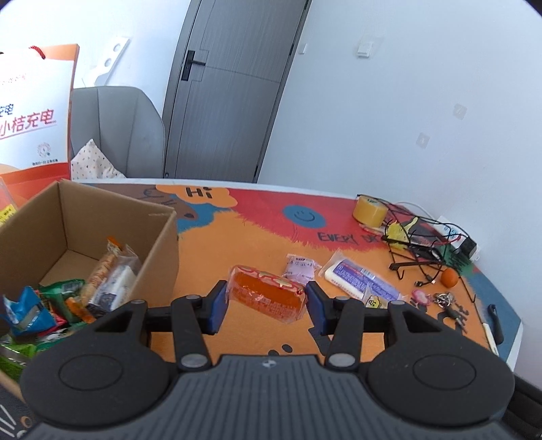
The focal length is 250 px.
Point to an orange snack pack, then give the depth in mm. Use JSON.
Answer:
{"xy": [266, 294], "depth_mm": 134}

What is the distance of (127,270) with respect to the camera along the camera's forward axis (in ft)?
0.651

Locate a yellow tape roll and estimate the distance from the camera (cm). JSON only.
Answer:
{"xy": [369, 211], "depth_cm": 56.7}

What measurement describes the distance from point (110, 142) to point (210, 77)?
1.162m

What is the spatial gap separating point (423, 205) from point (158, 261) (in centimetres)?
93.2

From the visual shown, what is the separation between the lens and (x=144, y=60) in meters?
1.305

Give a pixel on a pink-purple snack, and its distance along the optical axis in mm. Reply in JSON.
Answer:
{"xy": [301, 268], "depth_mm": 334}

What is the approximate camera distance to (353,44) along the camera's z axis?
3.555ft

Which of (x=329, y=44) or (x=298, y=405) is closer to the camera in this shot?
(x=298, y=405)

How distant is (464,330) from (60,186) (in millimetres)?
649

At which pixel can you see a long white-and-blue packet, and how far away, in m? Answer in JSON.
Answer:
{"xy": [361, 279], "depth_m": 0.339}

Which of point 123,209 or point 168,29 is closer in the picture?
point 123,209

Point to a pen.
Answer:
[494, 316]

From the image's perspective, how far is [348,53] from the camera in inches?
44.69

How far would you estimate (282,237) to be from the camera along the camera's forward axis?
1.428 feet

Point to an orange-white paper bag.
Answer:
(34, 114)

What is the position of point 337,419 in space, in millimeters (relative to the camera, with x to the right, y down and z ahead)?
(14, 39, 39)

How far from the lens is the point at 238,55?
154.3 cm

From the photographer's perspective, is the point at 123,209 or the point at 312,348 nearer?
the point at 123,209

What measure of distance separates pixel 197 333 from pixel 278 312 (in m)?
0.065

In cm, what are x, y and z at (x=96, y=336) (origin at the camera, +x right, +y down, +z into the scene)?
(-5.5, 3.5, 6.1)

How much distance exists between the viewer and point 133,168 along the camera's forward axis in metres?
0.822

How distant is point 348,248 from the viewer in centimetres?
46.5
